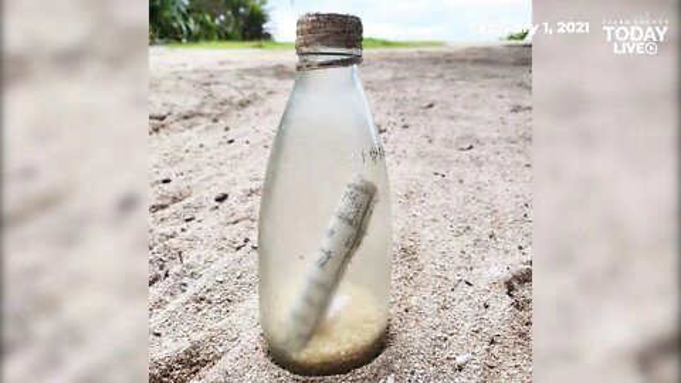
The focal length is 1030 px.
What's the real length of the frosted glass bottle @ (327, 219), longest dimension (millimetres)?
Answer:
190 millimeters.
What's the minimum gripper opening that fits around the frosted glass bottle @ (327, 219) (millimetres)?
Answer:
68 millimeters.
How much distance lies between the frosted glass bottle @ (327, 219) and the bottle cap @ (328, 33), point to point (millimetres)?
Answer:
97 millimeters.
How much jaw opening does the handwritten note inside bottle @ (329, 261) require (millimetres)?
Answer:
17 millimeters.
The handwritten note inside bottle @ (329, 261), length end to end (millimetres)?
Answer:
98 millimeters.
